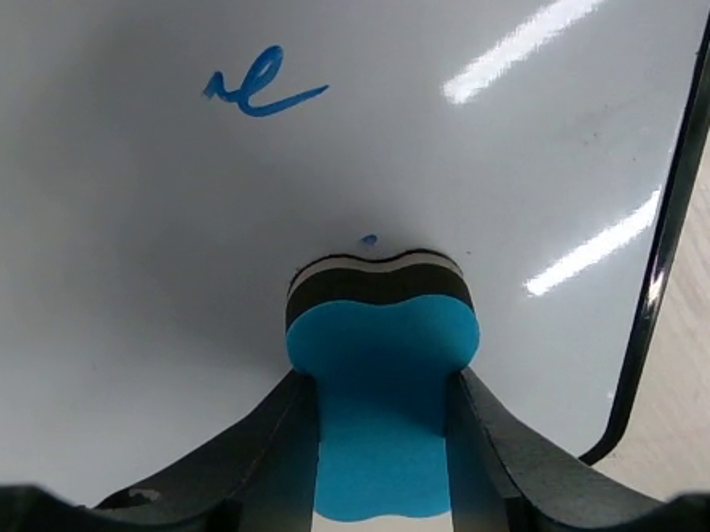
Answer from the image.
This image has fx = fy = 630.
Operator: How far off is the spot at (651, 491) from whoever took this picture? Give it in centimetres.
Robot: It's about 20.9 cm away.
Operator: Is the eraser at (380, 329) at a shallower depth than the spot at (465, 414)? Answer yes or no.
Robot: no
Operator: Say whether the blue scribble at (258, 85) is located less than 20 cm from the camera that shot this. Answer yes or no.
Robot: yes
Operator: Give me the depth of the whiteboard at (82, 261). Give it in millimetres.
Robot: Estimated at 139 mm.
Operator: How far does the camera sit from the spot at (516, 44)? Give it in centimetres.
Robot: I'd say 11.8 cm.
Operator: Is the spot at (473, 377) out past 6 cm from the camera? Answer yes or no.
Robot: yes
